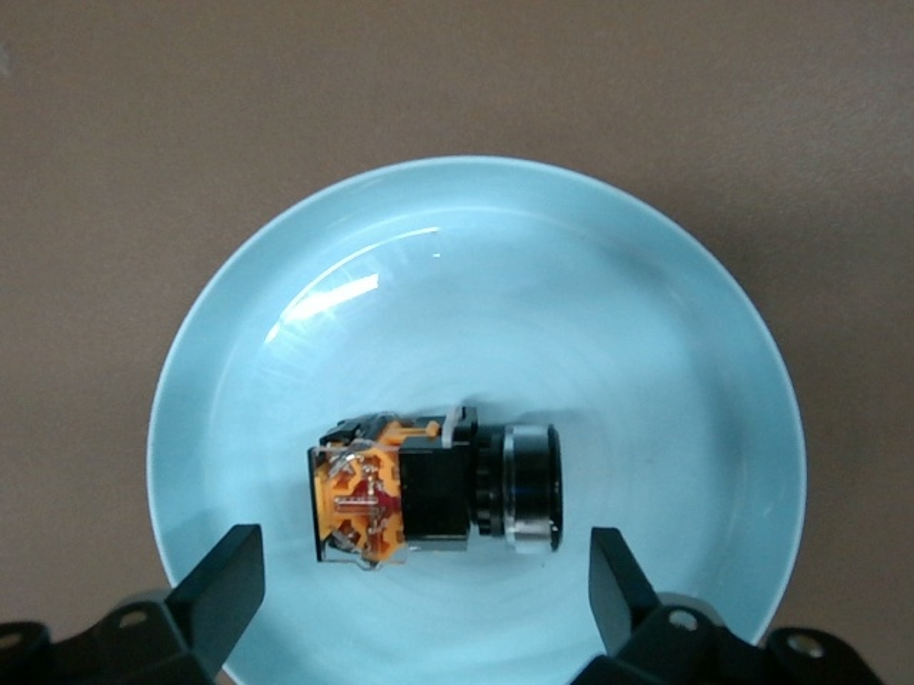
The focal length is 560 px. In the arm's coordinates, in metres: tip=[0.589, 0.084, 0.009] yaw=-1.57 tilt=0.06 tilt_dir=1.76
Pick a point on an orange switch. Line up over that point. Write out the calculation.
Orange switch: pixel (429, 493)
Where the gripper would land: (430, 542)
Gap right in the image ≈ 0.003 m
Gap up in the image ≈ 0.027 m
Image right, in the arm's axes = (cos(yaw), sin(yaw)) = (cos(-1.57), sin(-1.57)) = (0.001, -1.000)
Image up, in the arm's axes = (-sin(yaw), cos(yaw)) = (1.000, 0.001)
Move = gap right · image right + gap up · image up = 0.003 · (0.001, -1.000) + 0.027 · (1.000, 0.001) = (0.027, -0.003) m
Goal = tip + move = (0.589, 0.084) + (0.027, -0.003) = (0.616, 0.081) m
Length of the move = √(0.027² + (-0.003)²) = 0.027 m
Already lined up (within 0.02 m)? 0.027 ≥ 0.02, so no
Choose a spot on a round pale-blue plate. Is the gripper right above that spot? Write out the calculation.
Round pale-blue plate: pixel (657, 343)
Where the gripper would land: (430, 542)
Gap right in the image ≈ 0.067 m
Gap up in the image ≈ 0.062 m
Image right, in the arm's axes = (cos(yaw), sin(yaw)) = (cos(-1.57), sin(-1.57)) = (0.001, -1.000)
Image up, in the arm's axes = (-sin(yaw), cos(yaw)) = (1.000, 0.001)
Move = gap right · image right + gap up · image up = 0.067 · (0.001, -1.000) + 0.062 · (1.000, 0.001) = (0.062, -0.067) m
Goal = tip + move = (0.589, 0.084) + (0.062, -0.067) = (0.651, 0.017) m
Length of the move = √(0.062² + (-0.067)²) = 0.091 m
Lined up (within 0.02 m)? 0.091 ≥ 0.02, so no
